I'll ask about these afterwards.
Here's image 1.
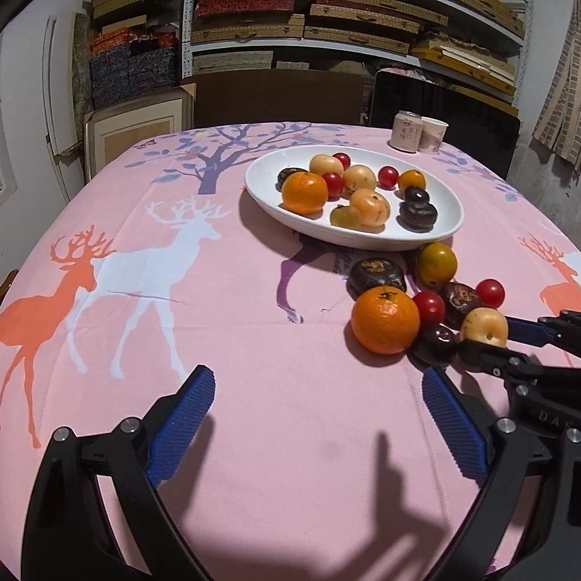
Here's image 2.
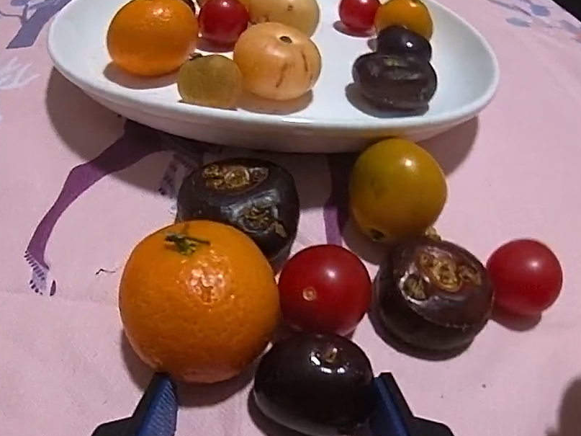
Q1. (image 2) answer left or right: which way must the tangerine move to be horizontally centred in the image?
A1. Right

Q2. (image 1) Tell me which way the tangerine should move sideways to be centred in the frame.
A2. Left

